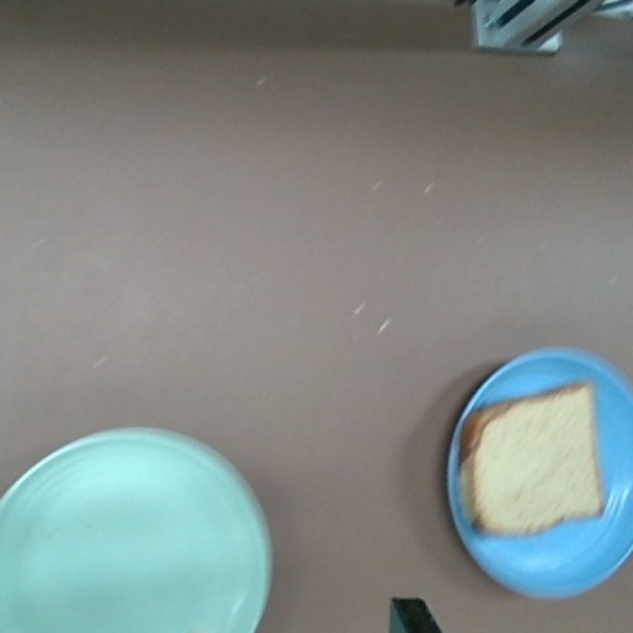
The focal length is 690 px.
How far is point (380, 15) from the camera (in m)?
0.56
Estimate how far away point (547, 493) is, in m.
0.55
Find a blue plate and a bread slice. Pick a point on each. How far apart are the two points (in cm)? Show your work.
Blue plate: at (571, 557), depth ≈ 57.4 cm
Bread slice: at (529, 451), depth ≈ 54.5 cm
Offset across the image ≈ 10.6 cm
Depth offset = 57.4 - 54.5 = 2.9 cm
Distance = √(offset across the image² + depth offset²) = √(10.6² + 2.9²) = 11.0 cm
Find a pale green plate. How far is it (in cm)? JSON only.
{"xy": [117, 575], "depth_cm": 48.2}
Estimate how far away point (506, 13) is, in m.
0.57
